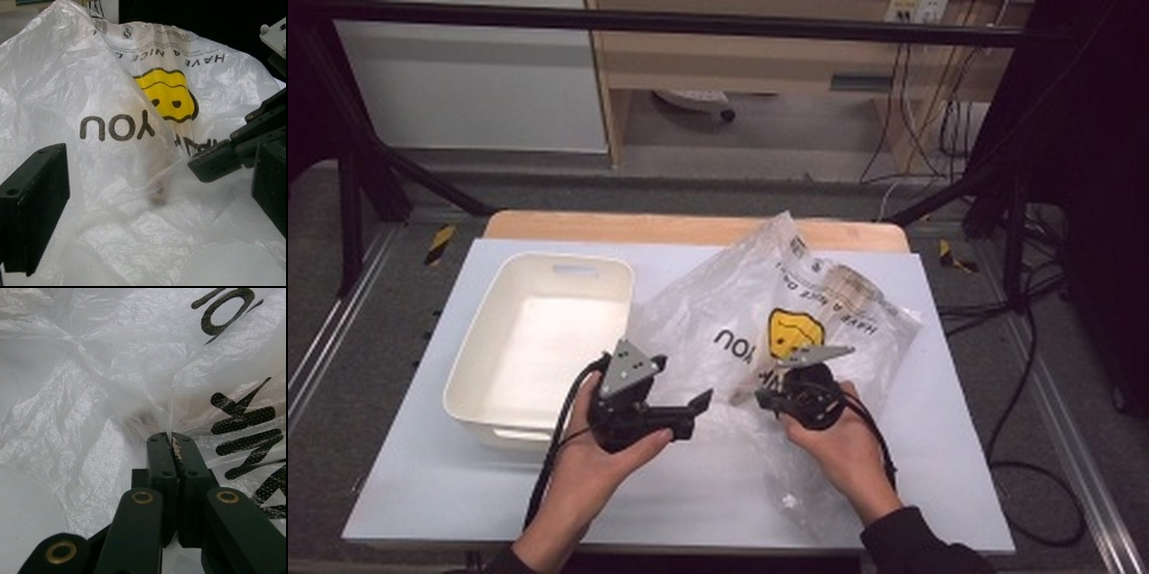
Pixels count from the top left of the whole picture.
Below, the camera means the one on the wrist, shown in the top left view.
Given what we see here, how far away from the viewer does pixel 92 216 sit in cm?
21.3

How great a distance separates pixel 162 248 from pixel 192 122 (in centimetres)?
15.4

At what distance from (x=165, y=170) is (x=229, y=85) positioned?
0.180 metres

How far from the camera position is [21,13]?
196.3 cm

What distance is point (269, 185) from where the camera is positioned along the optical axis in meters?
0.092

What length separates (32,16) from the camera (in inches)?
76.57

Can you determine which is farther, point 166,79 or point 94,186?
point 166,79

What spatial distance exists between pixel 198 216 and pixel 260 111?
10.5cm

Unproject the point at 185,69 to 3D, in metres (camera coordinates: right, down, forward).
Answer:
(0.058, -0.101, 0.359)

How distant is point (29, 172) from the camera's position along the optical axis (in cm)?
7.6

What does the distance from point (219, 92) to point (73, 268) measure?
278 mm

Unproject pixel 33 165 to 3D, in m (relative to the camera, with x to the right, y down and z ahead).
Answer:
(-0.035, 0.007, 0.081)

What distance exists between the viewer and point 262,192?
97 millimetres

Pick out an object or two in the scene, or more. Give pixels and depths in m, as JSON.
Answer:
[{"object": "crumpled plastic bag", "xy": [119, 137], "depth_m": 0.262}]

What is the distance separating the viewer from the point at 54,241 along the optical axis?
0.194 m

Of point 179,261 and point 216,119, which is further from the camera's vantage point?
point 216,119

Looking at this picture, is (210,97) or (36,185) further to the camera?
(210,97)

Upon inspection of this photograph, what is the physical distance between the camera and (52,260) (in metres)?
0.184
